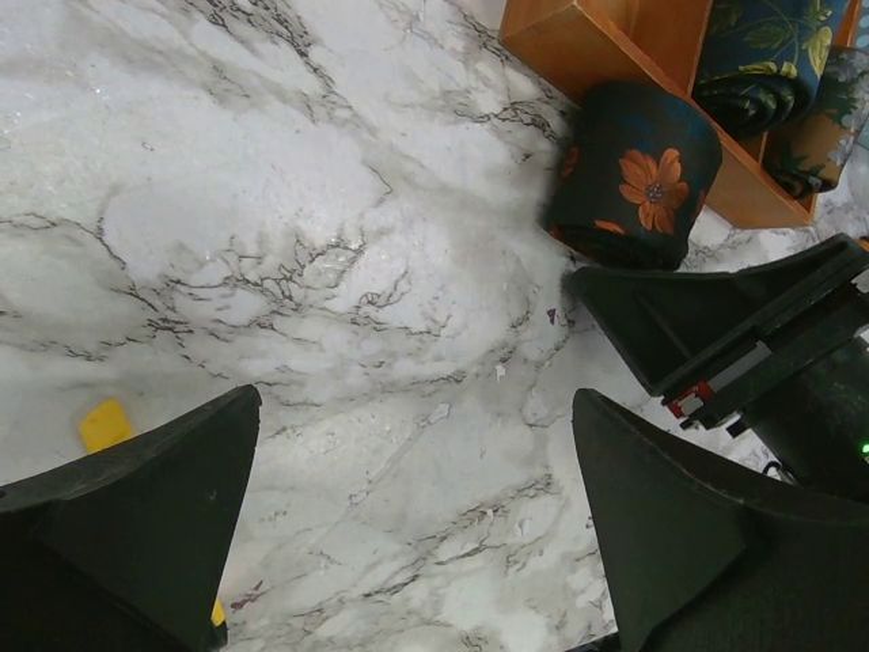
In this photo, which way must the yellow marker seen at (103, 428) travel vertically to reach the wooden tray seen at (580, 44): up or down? up
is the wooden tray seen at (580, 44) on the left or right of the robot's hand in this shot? right
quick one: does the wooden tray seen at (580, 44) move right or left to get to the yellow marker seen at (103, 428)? left
